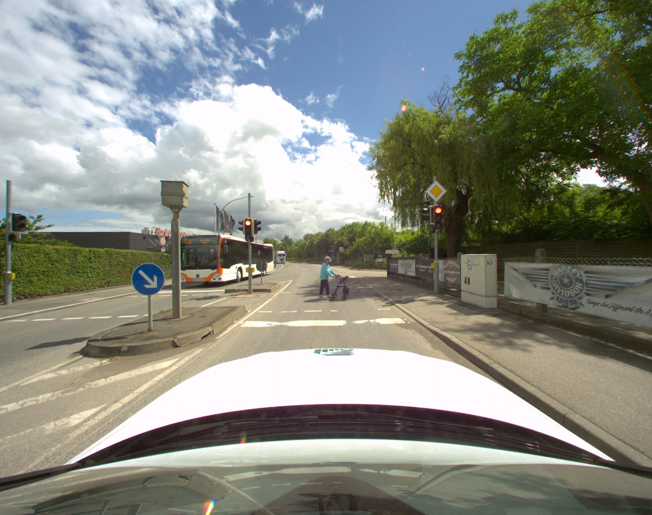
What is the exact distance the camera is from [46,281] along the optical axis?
976cm

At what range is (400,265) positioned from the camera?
567 inches

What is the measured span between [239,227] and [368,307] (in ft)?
21.2

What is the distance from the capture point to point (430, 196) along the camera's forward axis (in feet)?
29.2

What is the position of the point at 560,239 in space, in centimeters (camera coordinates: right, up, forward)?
(1387, 97, 1473)

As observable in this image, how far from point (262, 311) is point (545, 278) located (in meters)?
6.68

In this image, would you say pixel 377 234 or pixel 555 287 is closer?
pixel 555 287

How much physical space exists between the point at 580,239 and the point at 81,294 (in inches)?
974

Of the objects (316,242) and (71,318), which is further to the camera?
(316,242)

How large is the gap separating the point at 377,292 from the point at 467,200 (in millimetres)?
12859

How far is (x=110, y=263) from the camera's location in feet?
42.1

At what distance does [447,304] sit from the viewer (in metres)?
6.78

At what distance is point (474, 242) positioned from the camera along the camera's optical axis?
2116cm

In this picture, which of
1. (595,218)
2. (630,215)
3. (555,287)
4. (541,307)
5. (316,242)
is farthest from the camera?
(316,242)

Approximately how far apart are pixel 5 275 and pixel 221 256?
7862 millimetres

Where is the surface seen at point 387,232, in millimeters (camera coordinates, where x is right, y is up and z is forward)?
(8130, 3296, 34980)

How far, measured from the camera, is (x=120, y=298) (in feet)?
32.8

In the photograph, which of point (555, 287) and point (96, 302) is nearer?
point (555, 287)

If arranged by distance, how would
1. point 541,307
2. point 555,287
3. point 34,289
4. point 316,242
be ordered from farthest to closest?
point 316,242
point 34,289
point 541,307
point 555,287

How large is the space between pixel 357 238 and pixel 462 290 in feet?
130

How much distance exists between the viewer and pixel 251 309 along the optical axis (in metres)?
7.21

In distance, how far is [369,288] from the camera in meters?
11.4

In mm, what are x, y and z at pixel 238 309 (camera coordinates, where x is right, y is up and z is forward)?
(-2441, -1396, 6482)
